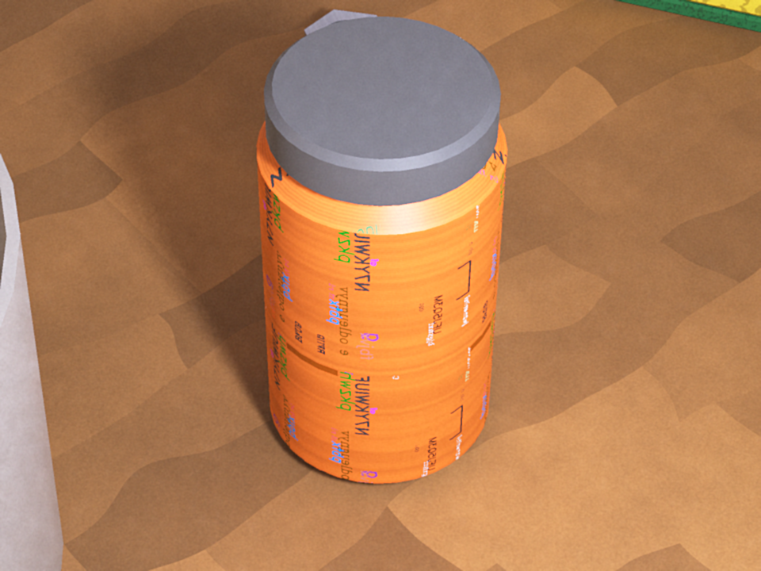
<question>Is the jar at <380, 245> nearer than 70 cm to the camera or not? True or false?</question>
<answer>true</answer>
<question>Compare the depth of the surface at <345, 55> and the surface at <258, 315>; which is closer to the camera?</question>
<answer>the surface at <345, 55></answer>
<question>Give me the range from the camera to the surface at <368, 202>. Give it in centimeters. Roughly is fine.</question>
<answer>about 45 cm</answer>
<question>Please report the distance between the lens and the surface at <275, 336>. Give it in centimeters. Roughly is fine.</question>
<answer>about 51 cm</answer>
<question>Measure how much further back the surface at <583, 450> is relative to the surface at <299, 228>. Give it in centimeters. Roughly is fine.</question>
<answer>about 8 cm</answer>
